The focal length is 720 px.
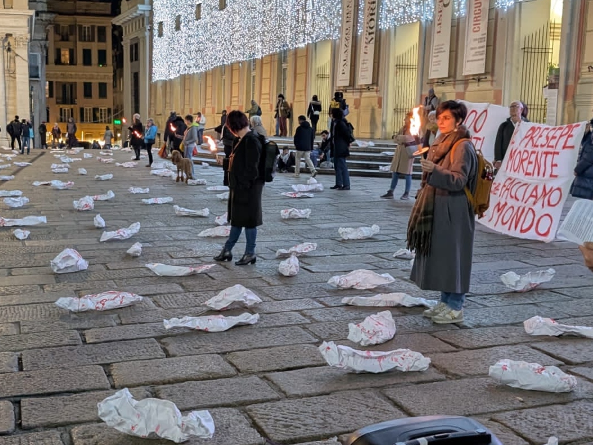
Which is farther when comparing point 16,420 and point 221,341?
point 221,341

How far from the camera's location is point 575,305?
19.1 feet

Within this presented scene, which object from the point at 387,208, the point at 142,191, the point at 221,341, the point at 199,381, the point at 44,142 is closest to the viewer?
the point at 199,381

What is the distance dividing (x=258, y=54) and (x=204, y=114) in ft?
35.0

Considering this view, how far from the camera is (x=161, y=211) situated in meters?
11.5

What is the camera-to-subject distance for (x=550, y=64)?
18094 millimetres

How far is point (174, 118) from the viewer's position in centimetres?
2204

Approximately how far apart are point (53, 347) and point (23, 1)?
132ft

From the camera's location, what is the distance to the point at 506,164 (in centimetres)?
933

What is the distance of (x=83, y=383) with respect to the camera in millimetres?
3938

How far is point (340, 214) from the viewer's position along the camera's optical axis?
11.1 meters

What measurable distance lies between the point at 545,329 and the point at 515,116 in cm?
563

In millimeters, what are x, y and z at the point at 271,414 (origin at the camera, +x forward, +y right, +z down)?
(3572, -122, 943)

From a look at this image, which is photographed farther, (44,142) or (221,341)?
(44,142)

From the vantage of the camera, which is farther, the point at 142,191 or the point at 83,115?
the point at 83,115

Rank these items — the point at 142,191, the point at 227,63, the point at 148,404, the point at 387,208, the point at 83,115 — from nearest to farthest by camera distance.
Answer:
the point at 148,404 < the point at 387,208 < the point at 142,191 < the point at 227,63 < the point at 83,115

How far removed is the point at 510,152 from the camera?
30.6 ft

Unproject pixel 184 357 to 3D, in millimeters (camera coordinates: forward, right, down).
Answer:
(4416, -682, 824)

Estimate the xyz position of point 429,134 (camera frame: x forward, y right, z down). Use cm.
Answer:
(1171, 215, -142)

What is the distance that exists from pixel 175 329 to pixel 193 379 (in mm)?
1003

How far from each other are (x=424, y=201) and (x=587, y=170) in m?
4.95

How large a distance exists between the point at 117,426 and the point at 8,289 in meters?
3.42

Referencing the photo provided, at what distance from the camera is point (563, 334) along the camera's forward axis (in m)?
4.98
